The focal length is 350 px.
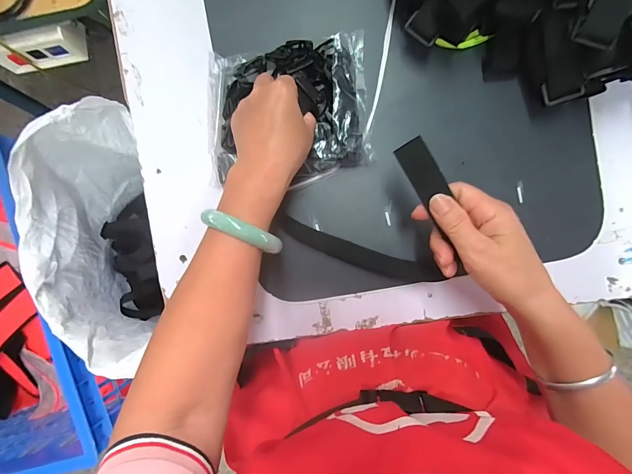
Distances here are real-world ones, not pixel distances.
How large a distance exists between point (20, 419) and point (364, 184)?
110.7cm

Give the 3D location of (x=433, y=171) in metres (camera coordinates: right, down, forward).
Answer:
(0.097, -0.054, 0.297)

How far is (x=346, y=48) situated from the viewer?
369 mm

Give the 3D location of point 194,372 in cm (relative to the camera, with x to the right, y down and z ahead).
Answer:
(-8.6, 9.7, 24.0)

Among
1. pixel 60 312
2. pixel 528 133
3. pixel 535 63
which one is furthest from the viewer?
pixel 60 312

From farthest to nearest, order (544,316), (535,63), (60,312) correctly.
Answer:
(60,312) → (535,63) → (544,316)

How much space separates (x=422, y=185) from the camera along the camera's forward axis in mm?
301

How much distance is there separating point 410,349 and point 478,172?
20.4 centimetres

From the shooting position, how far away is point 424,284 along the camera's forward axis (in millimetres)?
391

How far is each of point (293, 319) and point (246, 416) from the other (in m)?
0.121

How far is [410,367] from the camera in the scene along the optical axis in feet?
1.034

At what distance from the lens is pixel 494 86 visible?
15.12 inches

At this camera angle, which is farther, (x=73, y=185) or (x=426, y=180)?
(x=73, y=185)

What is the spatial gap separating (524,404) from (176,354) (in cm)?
31.8

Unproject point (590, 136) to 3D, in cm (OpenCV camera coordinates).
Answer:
(28.5, -10.4, 37.7)

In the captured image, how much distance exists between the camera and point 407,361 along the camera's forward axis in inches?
12.59

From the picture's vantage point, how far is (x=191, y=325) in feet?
0.806

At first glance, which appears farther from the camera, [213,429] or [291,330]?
[291,330]

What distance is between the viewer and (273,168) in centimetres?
30.4

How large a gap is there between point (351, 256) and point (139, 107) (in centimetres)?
29.9

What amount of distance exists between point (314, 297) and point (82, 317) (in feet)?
1.319

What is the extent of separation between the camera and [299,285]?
399 millimetres

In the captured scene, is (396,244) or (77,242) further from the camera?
(77,242)
